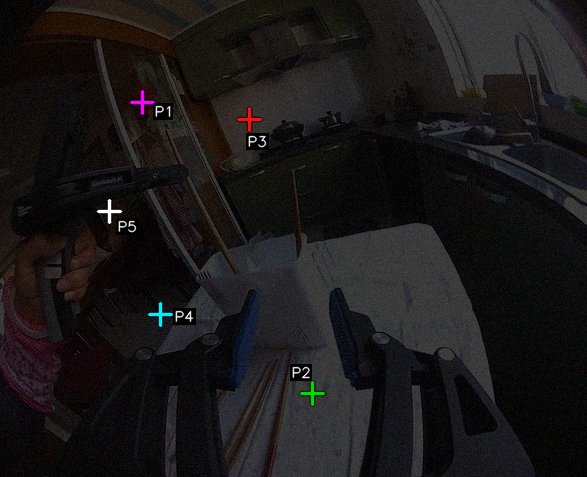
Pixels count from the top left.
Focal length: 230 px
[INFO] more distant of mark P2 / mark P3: mark P3
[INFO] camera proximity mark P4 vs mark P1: mark P1
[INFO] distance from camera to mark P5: 2.7 m
